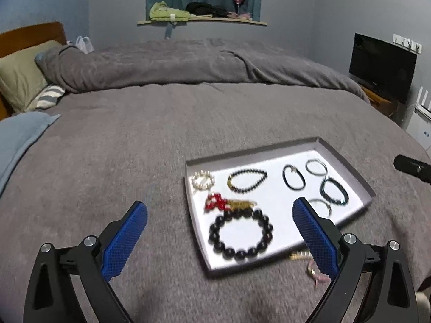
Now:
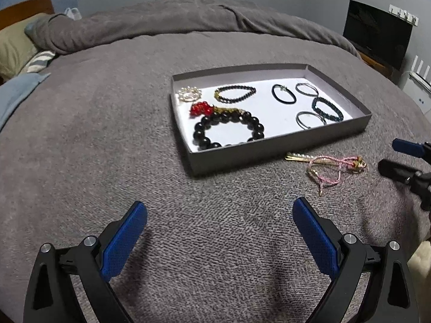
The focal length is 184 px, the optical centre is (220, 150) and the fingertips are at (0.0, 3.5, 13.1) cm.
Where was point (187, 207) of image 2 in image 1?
[207, 306]
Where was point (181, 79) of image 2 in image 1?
[194, 164]
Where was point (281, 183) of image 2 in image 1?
[283, 283]
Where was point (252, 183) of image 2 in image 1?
[259, 284]
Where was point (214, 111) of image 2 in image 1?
[228, 210]
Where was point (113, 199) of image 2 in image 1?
[143, 297]
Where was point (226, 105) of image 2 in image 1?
[239, 196]
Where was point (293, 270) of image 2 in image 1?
out of view
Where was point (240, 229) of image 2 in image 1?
[247, 320]
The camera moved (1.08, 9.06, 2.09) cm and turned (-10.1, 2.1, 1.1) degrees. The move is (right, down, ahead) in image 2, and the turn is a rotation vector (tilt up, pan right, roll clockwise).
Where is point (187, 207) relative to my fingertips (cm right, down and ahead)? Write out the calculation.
Match in image 1: (207, 306)
Lens distortion: too large to triangulate
Estimated depth ~ 15.1 cm
Right of the camera ~ -2.8 cm
Down from the camera ~ 4.9 cm
Offset = (right, down, depth) - fingertips = (-2.8, 4.9, 15.1) - (0.0, 3.5, 13.1) = (-2.8, 1.4, 2.0) cm
Between the fingers? no
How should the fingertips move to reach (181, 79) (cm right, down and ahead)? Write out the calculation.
Match in image 1: (194, 164)
Lens distortion: too large to triangulate
Estimated depth ~ 29.2 cm
Right of the camera ~ -6.7 cm
Down from the camera ~ -12.2 cm
Offset = (right, down, depth) - fingertips = (-6.7, -12.2, 29.2) - (0.0, 3.5, 13.1) = (-6.7, -15.7, 16.1) cm
Between the fingers? no
